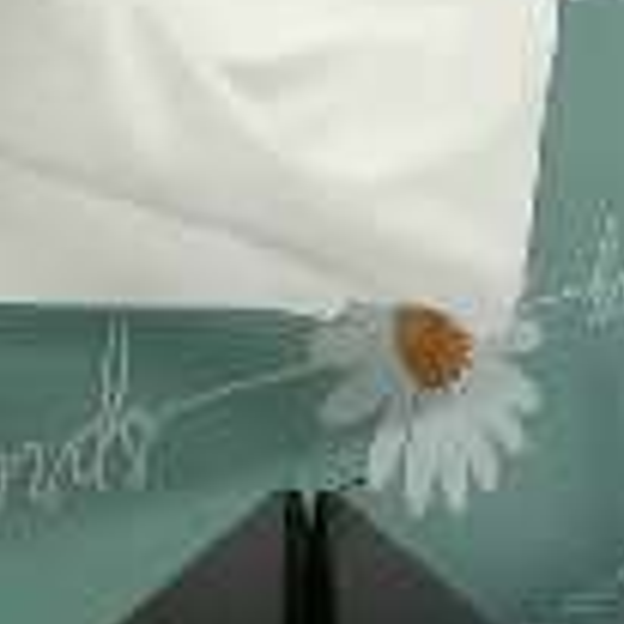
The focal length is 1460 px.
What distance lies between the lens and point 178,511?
1.314ft

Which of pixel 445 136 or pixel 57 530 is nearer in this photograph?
pixel 57 530

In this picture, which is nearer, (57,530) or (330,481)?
(57,530)

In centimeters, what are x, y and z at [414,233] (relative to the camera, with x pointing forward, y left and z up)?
(48.2, -3.4, 2.6)

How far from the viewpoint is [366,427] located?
45.7 cm

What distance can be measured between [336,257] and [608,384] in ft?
0.50

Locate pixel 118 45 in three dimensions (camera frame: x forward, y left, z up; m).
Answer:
(0.399, 0.053, 0.073)

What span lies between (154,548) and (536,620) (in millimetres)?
174

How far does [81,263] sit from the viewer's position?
38.5cm

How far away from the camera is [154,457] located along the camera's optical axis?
1.300 feet

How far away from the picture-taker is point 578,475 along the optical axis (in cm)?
53.5

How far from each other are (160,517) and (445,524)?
0.396ft

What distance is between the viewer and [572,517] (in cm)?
53.0

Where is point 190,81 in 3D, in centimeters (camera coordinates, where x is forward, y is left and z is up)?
(41.6, 3.5, 6.6)

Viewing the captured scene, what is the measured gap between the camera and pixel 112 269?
0.39m

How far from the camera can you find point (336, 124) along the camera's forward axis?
1.501 feet

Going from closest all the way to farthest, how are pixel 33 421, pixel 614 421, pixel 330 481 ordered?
1. pixel 33 421
2. pixel 330 481
3. pixel 614 421

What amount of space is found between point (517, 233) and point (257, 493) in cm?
15.7

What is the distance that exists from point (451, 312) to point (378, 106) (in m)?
0.07

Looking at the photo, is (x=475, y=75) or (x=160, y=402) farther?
(x=475, y=75)

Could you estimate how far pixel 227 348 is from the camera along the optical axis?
0.42 m

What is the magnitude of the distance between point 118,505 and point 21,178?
9.0cm

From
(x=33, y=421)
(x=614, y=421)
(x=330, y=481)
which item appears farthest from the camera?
(x=614, y=421)
